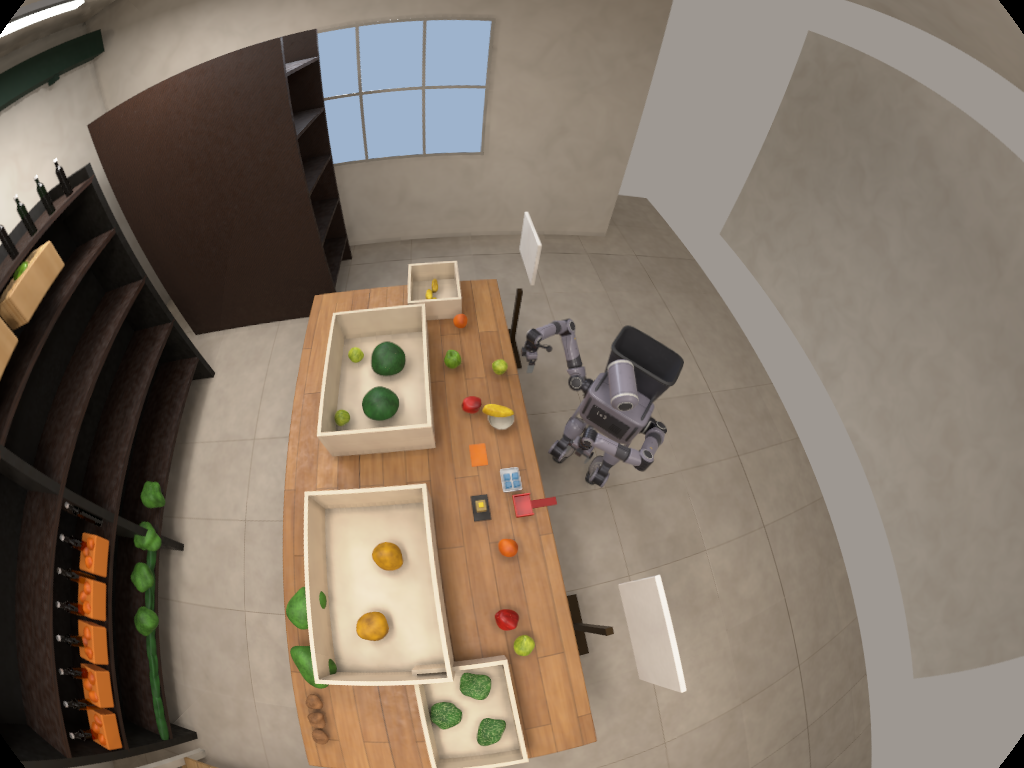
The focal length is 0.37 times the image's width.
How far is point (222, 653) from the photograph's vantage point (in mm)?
1603

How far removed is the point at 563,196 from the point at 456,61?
2020 millimetres

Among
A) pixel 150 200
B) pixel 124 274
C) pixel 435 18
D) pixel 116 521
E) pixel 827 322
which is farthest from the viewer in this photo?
pixel 827 322

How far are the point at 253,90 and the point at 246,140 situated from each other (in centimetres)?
39.0

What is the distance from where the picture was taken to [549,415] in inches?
118.81

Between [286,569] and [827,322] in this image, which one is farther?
[827,322]

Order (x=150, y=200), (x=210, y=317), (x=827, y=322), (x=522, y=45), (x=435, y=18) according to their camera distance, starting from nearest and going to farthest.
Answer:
1. (x=150, y=200)
2. (x=435, y=18)
3. (x=522, y=45)
4. (x=210, y=317)
5. (x=827, y=322)

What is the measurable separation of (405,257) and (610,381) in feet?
10.243

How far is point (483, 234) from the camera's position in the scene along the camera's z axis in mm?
4309

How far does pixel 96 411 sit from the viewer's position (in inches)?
61.65

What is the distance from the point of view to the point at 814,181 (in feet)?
10.329

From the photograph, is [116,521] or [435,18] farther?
[435,18]

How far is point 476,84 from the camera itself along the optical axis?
2.728 metres

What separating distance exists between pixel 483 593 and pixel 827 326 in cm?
482.5

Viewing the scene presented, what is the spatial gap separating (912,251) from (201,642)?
285.86 inches

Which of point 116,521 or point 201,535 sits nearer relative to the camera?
point 116,521

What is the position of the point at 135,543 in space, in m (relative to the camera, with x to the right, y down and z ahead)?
(-2.653, 1.124, 1.489)

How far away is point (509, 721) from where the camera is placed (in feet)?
4.057

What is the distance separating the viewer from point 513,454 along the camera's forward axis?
2.047 meters

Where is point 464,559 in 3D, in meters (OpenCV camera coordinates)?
(-0.235, 0.867, 1.699)

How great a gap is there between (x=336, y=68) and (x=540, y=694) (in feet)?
15.603

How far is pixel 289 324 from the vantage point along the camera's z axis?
3275 millimetres

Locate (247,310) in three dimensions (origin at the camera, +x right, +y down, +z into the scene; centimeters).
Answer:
(-265.3, -73.7, 305.0)
